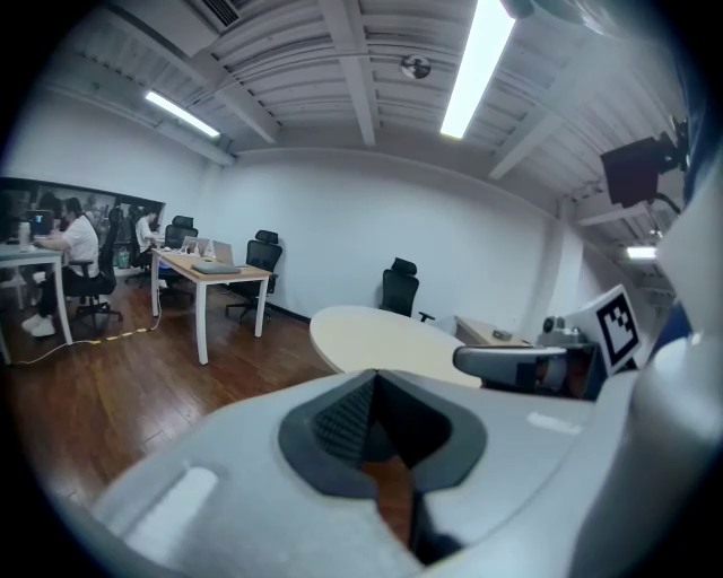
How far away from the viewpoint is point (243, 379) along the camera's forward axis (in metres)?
1.00

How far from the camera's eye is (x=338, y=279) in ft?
7.10

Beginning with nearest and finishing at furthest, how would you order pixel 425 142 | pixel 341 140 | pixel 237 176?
pixel 425 142, pixel 341 140, pixel 237 176

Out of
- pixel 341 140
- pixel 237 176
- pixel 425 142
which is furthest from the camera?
pixel 237 176

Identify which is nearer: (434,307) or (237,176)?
(434,307)

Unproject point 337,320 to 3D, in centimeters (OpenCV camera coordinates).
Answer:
(-14.6, 18.5, 89.4)

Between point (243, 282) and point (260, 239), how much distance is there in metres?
0.67

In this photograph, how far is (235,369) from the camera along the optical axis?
3.468ft

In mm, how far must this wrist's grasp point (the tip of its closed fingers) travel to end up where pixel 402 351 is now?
674

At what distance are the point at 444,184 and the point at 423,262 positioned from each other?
103.5cm

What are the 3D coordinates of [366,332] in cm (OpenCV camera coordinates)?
(1.0, 23.5, 83.2)

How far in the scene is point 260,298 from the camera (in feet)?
5.05

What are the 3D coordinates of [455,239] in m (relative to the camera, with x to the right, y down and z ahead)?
(1.110, -0.558, 1.895)

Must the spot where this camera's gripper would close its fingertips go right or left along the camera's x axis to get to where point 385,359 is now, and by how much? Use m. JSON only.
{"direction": "right", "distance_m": 0.073}

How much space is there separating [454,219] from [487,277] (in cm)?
83.5

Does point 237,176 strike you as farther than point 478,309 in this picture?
Yes

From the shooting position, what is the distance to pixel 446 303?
1993 millimetres

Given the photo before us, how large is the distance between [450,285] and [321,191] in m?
2.06

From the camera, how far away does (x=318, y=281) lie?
2210 millimetres

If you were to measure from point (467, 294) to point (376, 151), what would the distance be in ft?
6.89

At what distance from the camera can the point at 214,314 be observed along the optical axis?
1.65 m

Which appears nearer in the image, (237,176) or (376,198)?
(376,198)

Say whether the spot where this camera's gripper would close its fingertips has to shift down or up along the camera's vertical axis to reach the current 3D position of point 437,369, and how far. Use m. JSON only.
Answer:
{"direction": "down", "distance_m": 0.288}

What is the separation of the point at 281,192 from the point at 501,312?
11.370 feet

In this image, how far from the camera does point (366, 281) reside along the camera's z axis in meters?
2.11

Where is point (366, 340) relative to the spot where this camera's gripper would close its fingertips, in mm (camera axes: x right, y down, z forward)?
(1, 193, 631)

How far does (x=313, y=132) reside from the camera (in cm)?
185.5
